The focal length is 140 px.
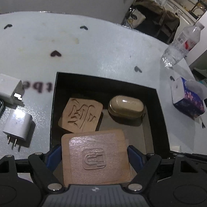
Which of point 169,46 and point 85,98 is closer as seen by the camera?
point 85,98

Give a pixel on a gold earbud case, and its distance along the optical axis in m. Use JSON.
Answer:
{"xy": [126, 106], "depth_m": 0.251}

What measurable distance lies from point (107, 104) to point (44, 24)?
325 mm

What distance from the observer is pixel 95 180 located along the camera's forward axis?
114 millimetres

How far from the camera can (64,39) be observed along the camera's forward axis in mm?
340

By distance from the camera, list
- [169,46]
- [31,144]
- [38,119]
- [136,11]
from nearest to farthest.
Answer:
[31,144] < [38,119] < [169,46] < [136,11]

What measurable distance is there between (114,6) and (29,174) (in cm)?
116.1

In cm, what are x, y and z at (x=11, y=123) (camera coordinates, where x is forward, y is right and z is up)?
(17.6, -14.3, -2.8)

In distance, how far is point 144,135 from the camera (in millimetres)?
268

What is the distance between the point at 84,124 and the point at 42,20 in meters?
0.383

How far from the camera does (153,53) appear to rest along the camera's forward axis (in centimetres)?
47.3

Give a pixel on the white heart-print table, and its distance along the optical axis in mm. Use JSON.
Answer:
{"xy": [40, 43], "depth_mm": 307}

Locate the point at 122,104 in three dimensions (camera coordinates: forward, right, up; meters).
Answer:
(0.250, 0.035, -0.001)

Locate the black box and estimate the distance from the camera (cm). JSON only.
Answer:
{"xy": [159, 110], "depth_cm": 24.8}

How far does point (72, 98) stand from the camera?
238mm

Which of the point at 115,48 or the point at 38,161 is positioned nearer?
the point at 38,161

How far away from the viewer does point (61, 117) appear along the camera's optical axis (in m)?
0.214

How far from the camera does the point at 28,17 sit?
1.138 feet

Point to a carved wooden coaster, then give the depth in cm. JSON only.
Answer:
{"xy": [80, 115], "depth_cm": 22.9}

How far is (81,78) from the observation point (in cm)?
21.9

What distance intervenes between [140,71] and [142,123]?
170 mm

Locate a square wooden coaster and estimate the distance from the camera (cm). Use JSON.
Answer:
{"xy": [95, 158], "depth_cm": 12.4}
